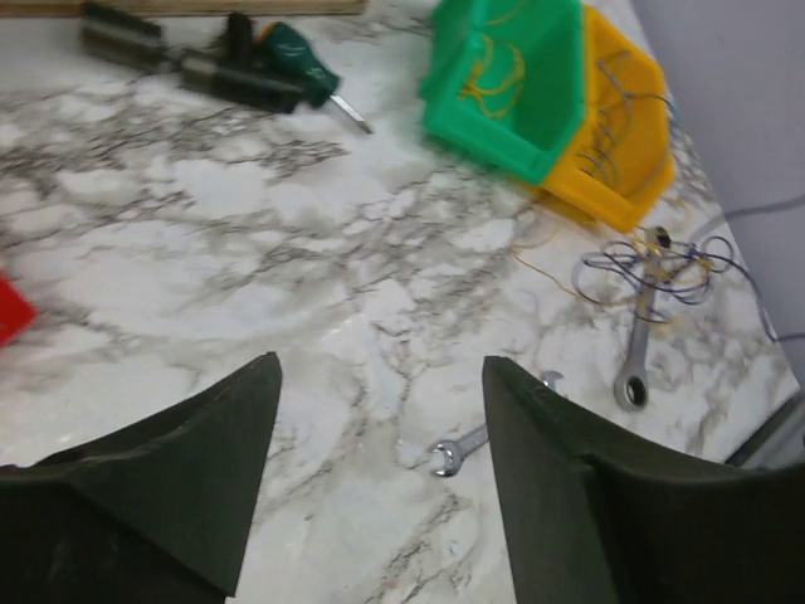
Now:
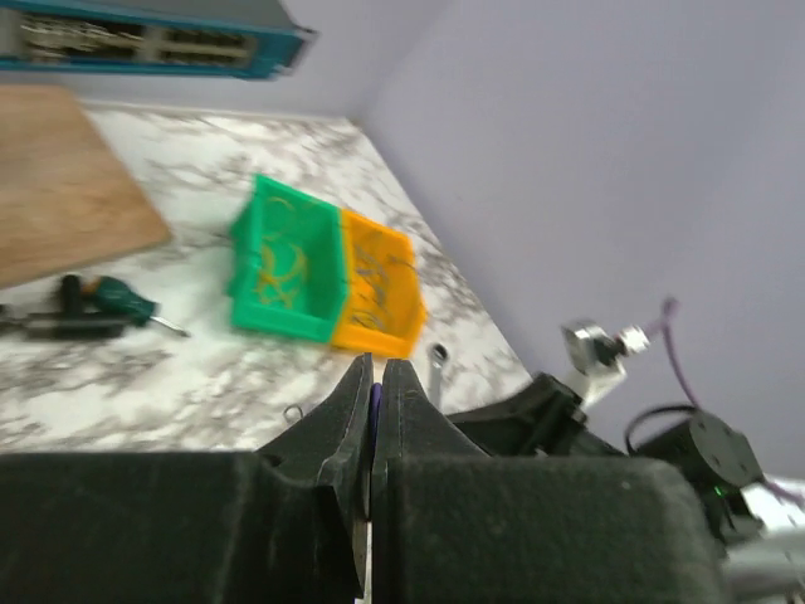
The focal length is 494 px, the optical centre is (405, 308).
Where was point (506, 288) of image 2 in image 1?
[758, 177]
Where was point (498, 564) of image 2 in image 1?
on the gripper
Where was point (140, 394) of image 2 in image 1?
[306, 191]
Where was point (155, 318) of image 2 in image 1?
[335, 99]
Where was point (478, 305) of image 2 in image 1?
[711, 193]
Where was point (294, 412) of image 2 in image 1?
[483, 263]
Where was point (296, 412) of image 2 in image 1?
[484, 264]
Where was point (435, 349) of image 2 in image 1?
[658, 232]
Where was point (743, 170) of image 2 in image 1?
out of view
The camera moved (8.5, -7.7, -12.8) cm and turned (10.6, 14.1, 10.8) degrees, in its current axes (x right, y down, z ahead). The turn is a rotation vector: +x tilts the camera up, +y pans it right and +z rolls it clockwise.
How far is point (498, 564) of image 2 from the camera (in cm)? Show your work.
Match in image 1: it moves with the camera, so can't triangulate
Estimated depth ≈ 3.0 cm
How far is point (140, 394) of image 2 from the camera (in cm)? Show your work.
Match in image 1: (306, 191)
Lens distortion: small
With the camera's turn undone = (306, 191) rotated by (-10.6, -14.1, -10.8) degrees = (161, 312)
Shift in y = 312 - 394 = -82 px
Pixels from centre = 312 - 308 = 4 px
Depth = (focal length × move down - pixels from centre × move ahead) / shift = (494 × (-7.7) - 4 × (-12.8)) / (-82) = (-3803.8 - (-51.2)) / (-82) = -3752.6 / (-82) = 45.8 cm
